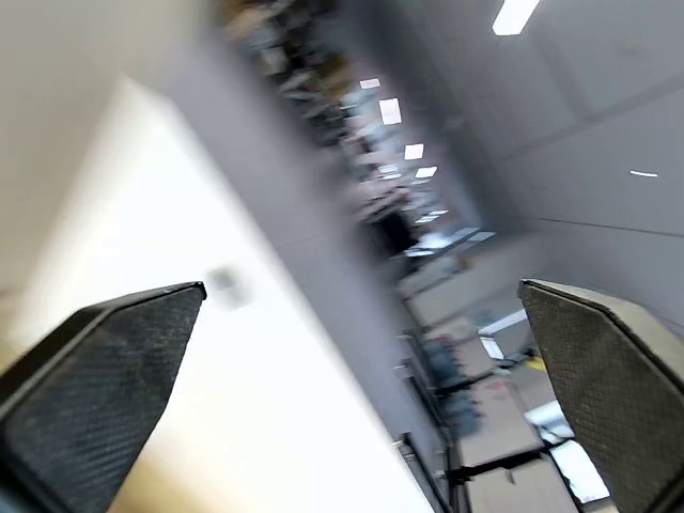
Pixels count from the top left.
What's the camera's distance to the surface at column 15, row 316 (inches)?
7.7

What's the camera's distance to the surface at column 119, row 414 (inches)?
2.4

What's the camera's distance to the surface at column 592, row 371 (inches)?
2.7

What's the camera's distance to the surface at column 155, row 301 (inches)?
2.9

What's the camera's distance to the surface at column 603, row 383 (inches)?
2.6

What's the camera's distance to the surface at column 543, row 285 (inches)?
3.4

